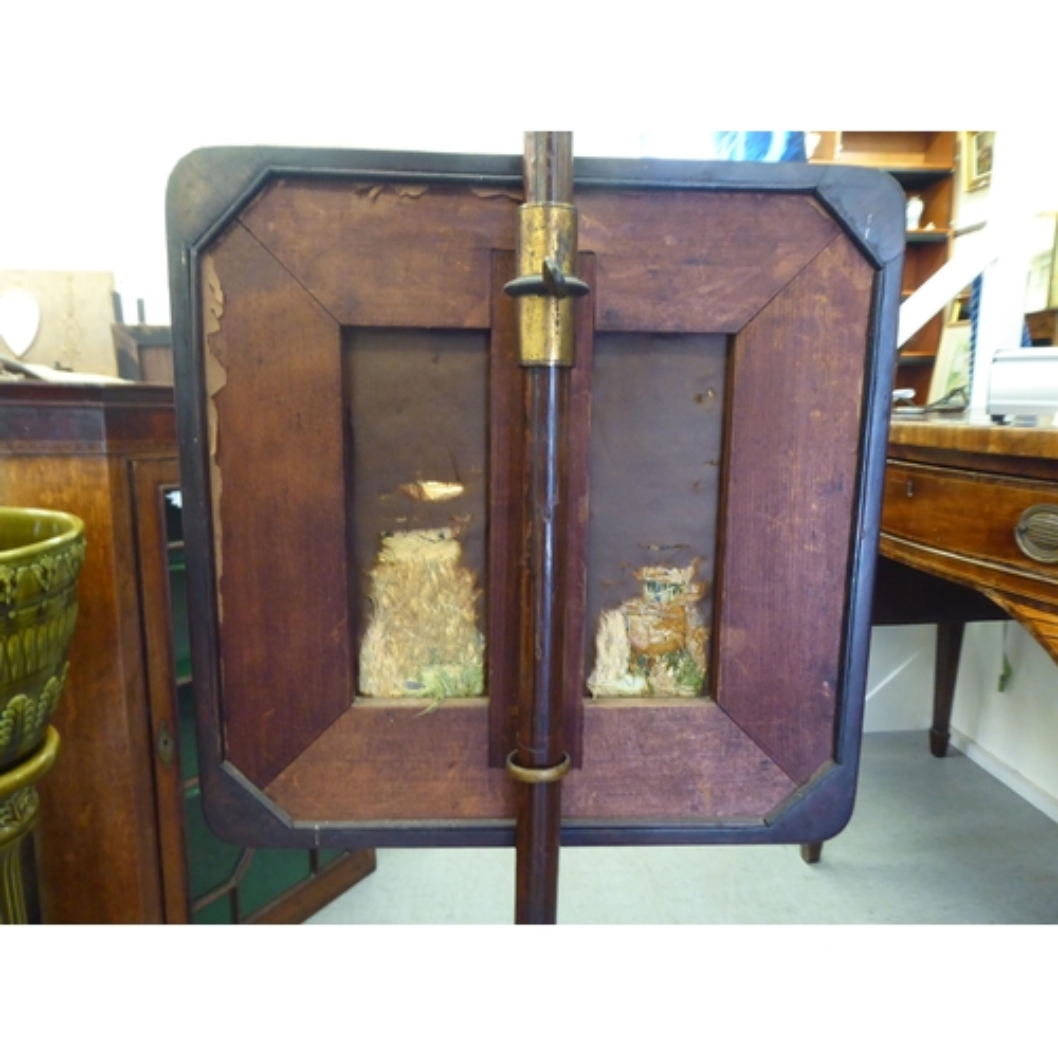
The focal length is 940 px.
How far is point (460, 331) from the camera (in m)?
0.640
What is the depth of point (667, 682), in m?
0.702
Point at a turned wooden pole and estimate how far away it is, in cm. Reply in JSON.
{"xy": [546, 515], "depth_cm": 61.2}
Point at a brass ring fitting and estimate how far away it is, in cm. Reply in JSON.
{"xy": [538, 773], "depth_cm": 63.7}
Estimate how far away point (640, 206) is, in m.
0.625
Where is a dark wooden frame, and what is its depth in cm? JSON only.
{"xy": [764, 422], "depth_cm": 65.1}
